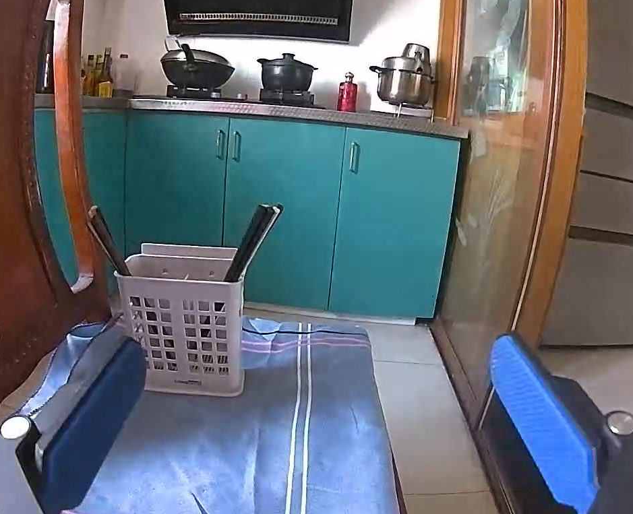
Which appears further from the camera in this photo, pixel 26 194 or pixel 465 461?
pixel 465 461

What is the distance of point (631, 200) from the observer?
4.042 feet

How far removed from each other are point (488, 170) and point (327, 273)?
0.690 metres

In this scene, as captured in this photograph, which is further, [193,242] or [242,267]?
[193,242]

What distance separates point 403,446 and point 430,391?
27.2 centimetres

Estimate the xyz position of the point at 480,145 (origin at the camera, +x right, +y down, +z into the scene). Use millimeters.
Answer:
(547, -363, 1268)

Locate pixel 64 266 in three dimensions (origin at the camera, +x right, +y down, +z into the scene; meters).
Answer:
(-0.805, 0.046, 1.151)

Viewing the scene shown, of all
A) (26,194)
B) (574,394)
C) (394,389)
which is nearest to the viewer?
(574,394)

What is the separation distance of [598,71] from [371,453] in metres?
1.456

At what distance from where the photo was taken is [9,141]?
34.3 cm

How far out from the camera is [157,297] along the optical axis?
16.72 inches

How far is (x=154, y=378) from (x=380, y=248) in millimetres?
1148

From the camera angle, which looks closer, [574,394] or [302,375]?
[574,394]

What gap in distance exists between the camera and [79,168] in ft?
1.607

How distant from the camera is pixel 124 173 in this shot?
1.469m

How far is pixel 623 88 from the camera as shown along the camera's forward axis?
3.632ft

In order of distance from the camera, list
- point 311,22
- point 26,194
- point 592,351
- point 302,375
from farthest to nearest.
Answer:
point 311,22, point 592,351, point 302,375, point 26,194

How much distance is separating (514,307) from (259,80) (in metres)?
1.479

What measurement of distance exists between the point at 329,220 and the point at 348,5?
3.186ft

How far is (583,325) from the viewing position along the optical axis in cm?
138.1

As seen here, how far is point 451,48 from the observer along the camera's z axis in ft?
5.246

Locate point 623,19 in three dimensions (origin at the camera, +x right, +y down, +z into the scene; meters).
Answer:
(1.138, -0.842, 1.017)

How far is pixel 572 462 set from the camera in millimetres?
66
